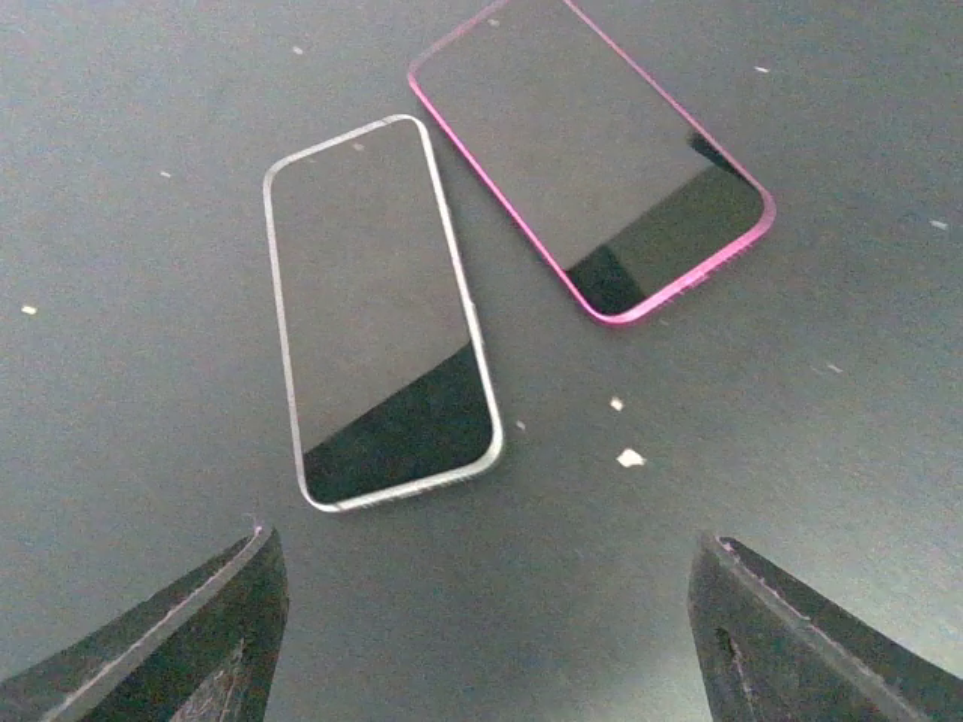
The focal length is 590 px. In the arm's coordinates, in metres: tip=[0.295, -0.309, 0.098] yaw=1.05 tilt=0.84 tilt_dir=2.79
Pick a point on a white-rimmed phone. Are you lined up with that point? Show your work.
White-rimmed phone: pixel (396, 420)
Where the gripper would land if it went straight down: (545, 584)
Gap right in the image ~ -0.049 m
Gap up in the image ~ 0.053 m
Image right, in the arm's axes = (cos(yaw), sin(yaw)) = (cos(1.05), sin(1.05)) = (0.498, 0.867)
Image up, in the arm's axes = (-sin(yaw), cos(yaw)) = (-0.867, 0.498)
Move = gap right * image right + gap up * image up = -0.049 * (0.498, 0.867) + 0.053 * (-0.867, 0.498) = (-0.070, -0.016) m
Goal = tip + move = (0.295, -0.309) + (-0.070, -0.016) = (0.225, -0.325) m
Length of the move = sqrt((-0.070)**2 + (-0.016)**2) = 0.072 m
Lined up (within 0.02 m)? 0.072 >= 0.02, so no
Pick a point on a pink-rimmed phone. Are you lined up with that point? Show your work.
Pink-rimmed phone: pixel (620, 188)
Where the gripper would land if it went straight down: (545, 584)
Gap right in the image ~ 0.032 m
Gap up in the image ~ 0.130 m
Image right, in the arm's axes = (cos(yaw), sin(yaw)) = (cos(1.05), sin(1.05)) = (0.498, 0.867)
Image up, in the arm's axes = (-sin(yaw), cos(yaw)) = (-0.867, 0.498)
Move = gap right * image right + gap up * image up = 0.032 * (0.498, 0.867) + 0.130 * (-0.867, 0.498) = (-0.097, 0.092) m
Goal = tip + move = (0.295, -0.309) + (-0.097, 0.092) = (0.198, -0.217) m
Length of the move = sqrt((-0.097)**2 + 0.092**2) = 0.134 m
Lined up (within 0.02 m)? 0.134 >= 0.02, so no
